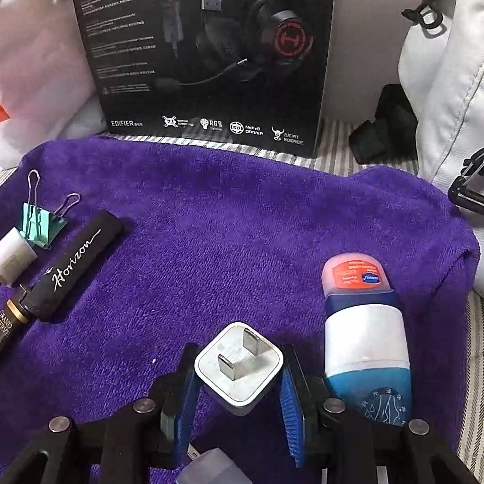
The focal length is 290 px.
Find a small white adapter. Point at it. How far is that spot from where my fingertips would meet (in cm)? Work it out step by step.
Where the fingertips would meet: pixel (241, 358), depth ≈ 12.9 cm
Small white adapter: pixel (239, 366), depth ≈ 10.2 cm
Forward = object depth - fingertip depth = 10.2 - 12.9 = -2.7 cm
Right of the fingertips ≈ -0.1 cm
Down from the fingertips ≈ -0.4 cm
Straight-line distance = sqrt(forward^2 + right^2 + down^2) = sqrt((-2.7)^2 + (-0.1)^2 + (-0.4)^2) = 2.7 cm
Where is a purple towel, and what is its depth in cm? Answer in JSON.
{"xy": [234, 237], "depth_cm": 16.4}
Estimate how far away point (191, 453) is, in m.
0.105
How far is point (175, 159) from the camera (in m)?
0.167
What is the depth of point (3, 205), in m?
0.171
